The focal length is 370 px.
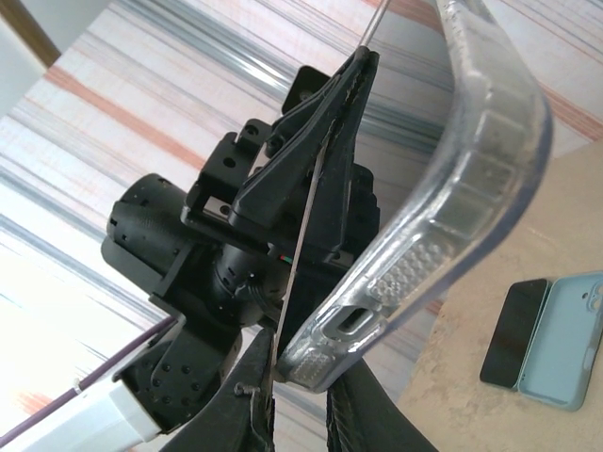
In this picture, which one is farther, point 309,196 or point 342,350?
point 309,196

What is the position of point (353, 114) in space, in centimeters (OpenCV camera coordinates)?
(2.0, -4.1, 13.9)

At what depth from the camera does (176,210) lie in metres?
0.25

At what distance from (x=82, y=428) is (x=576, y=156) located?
711 mm

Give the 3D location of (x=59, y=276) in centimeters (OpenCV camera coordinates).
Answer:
(-45.2, 9.9, 69.5)

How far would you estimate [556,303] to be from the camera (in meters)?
0.43

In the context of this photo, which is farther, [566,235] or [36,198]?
[36,198]

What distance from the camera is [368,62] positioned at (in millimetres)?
131

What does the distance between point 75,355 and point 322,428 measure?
1.560 ft

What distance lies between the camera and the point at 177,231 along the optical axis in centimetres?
24.1

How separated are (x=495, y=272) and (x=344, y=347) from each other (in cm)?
61.9

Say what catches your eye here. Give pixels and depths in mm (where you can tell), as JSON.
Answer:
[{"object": "pale teal case", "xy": [564, 339], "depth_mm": 396}, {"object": "clear case", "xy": [471, 160]}, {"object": "dark phone", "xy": [513, 333], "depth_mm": 467}]

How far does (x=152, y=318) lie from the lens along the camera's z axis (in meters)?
0.70

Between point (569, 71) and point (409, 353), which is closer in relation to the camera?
point (569, 71)

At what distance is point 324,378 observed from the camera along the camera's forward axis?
0.07 metres

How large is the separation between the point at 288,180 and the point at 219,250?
0.321 feet

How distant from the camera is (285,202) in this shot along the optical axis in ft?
0.52

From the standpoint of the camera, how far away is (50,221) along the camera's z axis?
713mm
